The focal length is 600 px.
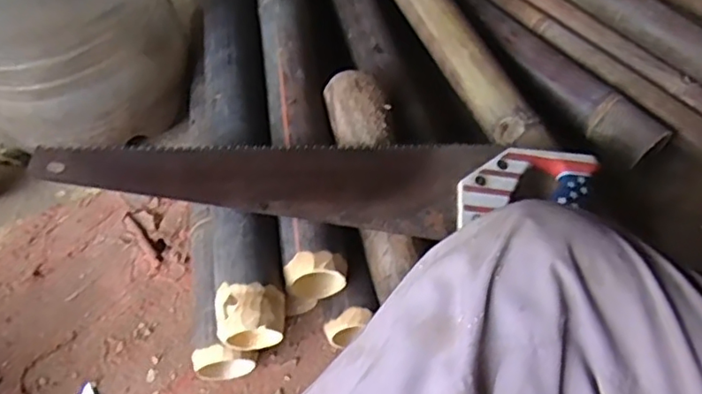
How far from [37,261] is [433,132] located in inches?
17.91

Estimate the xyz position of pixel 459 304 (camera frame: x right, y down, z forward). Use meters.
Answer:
(0.069, 0.068, 0.381)

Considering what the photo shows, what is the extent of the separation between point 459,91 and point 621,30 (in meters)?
0.23

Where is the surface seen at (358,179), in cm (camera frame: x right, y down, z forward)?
(0.7, -1.6, 55.8)

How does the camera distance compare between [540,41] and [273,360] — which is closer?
[273,360]

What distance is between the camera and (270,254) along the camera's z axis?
530 millimetres

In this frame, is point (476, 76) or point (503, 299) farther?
point (476, 76)

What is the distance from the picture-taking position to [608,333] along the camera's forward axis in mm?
357

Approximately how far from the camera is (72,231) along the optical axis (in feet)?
2.19

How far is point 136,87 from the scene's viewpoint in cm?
64.6

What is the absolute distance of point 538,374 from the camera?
36.1 centimetres

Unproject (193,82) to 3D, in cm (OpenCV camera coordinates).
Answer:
(-18.9, -13.7, 71.5)

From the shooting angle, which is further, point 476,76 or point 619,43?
point 619,43

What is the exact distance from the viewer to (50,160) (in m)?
0.53

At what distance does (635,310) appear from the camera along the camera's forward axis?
0.35 m

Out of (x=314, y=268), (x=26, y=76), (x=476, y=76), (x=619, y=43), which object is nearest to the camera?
(x=314, y=268)

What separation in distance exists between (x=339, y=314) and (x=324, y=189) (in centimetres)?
11.5

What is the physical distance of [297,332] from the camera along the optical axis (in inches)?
23.40

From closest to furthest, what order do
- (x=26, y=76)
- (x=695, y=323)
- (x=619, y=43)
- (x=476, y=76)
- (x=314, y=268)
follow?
(x=695, y=323) < (x=314, y=268) < (x=26, y=76) < (x=476, y=76) < (x=619, y=43)

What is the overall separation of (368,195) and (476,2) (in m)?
0.36

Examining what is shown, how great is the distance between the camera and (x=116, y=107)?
2.104 feet

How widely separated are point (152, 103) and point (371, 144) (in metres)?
0.27

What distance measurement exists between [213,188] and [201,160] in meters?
0.03
